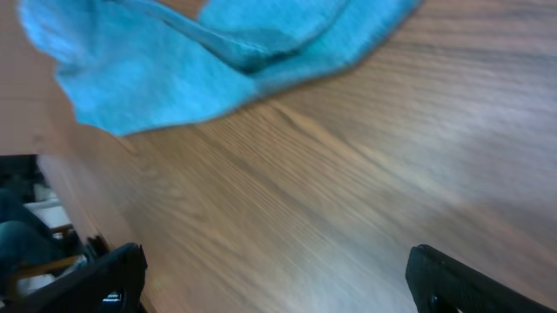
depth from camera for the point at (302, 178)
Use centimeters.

~26.2 centimetres

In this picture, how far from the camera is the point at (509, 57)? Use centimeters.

~17.4 centimetres

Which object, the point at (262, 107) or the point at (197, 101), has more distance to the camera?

the point at (197, 101)

